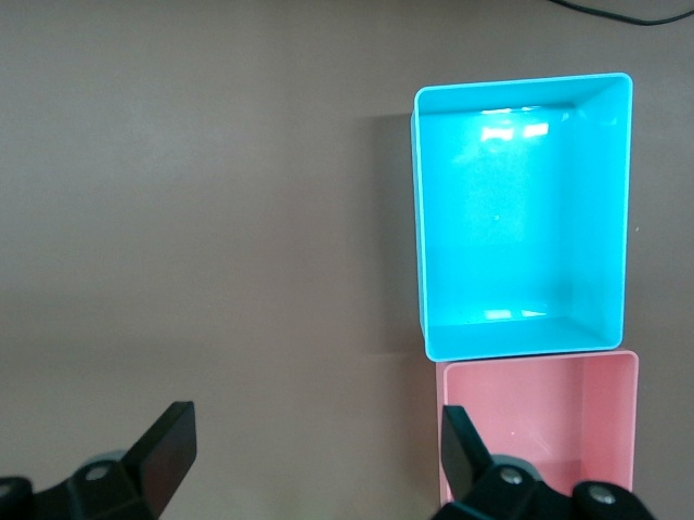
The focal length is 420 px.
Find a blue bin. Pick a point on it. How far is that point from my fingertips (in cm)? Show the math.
Where the fingertips would meet: at (322, 414), depth ≈ 16.4 cm
Blue bin: at (522, 161), depth ≈ 56.8 cm
Forward = object depth - fingertip depth = 56.8 - 16.4 = 40.4 cm
Right of the fingertips ≈ 24.5 cm
Down from the fingertips ≈ -19.6 cm
Total distance = √(forward² + right² + down²) = √(40.4² + 24.5² + (-19.6)²) = 51.2 cm
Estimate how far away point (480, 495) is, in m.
0.10
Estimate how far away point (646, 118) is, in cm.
56.1
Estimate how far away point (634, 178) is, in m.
0.57
